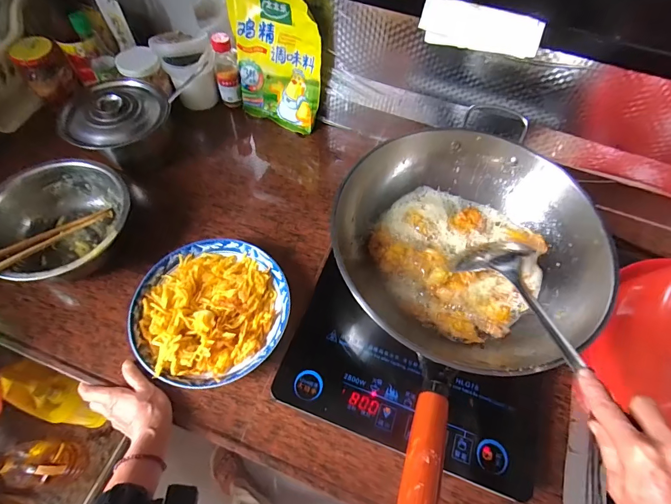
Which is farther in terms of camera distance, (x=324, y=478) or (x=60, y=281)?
(x=60, y=281)

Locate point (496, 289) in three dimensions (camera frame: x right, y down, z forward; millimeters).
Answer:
(224, 53, 515)

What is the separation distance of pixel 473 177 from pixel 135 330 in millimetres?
538

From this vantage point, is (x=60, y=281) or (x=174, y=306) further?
(x=60, y=281)

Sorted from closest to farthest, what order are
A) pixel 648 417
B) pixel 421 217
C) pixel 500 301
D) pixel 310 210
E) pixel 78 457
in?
pixel 648 417 < pixel 500 301 < pixel 421 217 < pixel 310 210 < pixel 78 457

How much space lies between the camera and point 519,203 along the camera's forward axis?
0.561 m

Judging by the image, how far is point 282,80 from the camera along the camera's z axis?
0.680 meters

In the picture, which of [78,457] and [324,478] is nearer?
[324,478]

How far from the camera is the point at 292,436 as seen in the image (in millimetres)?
469

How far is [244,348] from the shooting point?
0.490m

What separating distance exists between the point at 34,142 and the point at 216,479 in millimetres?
1040

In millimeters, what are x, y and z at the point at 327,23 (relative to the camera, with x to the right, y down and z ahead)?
(-14, -384, 619)

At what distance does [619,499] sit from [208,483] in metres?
1.193

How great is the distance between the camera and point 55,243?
0.563 meters

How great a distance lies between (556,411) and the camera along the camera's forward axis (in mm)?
497

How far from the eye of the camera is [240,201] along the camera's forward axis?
0.650 meters

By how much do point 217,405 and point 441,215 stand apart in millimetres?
416

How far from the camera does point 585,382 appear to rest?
32.6cm

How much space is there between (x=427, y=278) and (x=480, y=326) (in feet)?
0.303

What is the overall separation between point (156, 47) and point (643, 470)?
32.93 inches

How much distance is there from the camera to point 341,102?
2.311 ft

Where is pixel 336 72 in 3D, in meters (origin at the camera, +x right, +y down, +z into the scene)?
(0.002, -0.325, 0.670)

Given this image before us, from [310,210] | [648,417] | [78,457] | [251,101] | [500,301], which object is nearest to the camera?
[648,417]
